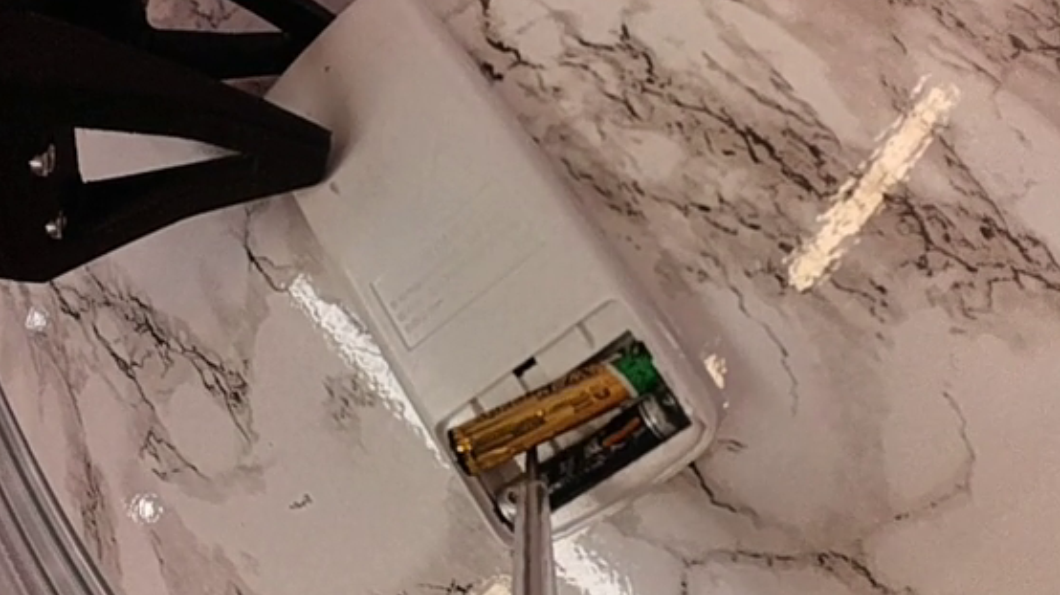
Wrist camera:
The orange-gold battery: how long? Reply in plain English.
A ruler laid along the orange-gold battery would read about 42 mm.

Please tell me the depth of the orange-gold battery as seen from the camera. Reply in plain English.
Relative to the camera, the orange-gold battery sits at a depth of 125 mm.

